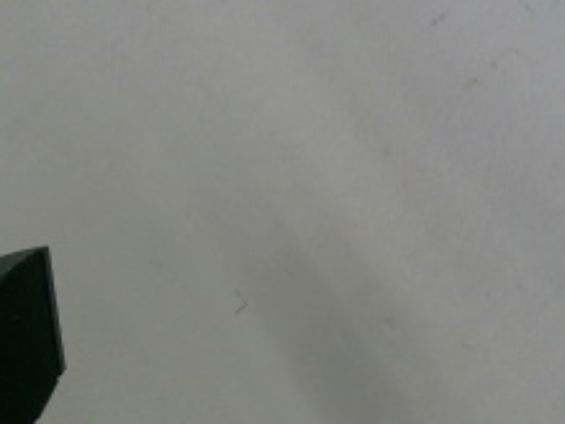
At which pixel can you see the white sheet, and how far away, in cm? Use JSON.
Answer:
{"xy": [296, 181], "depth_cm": 20.8}

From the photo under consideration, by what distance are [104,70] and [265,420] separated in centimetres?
14.7

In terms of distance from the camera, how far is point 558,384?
193 mm

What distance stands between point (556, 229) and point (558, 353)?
0.04m

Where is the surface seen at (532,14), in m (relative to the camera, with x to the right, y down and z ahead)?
(0.092, -0.073, 0.211)

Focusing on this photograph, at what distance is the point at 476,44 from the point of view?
21.1 centimetres

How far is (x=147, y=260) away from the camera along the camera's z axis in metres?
0.21

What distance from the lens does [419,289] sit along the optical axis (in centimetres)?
20.0

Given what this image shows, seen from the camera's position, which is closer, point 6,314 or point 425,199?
point 6,314

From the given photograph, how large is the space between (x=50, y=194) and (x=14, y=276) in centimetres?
14.0

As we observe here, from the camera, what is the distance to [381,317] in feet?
0.65

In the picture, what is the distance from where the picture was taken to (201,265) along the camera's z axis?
0.21 m

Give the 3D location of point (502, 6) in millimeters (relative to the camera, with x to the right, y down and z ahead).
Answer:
(81, -76, 212)

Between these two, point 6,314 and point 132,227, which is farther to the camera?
point 132,227

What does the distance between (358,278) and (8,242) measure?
0.13m

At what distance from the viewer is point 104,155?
0.704 feet

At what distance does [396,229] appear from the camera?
0.667 ft
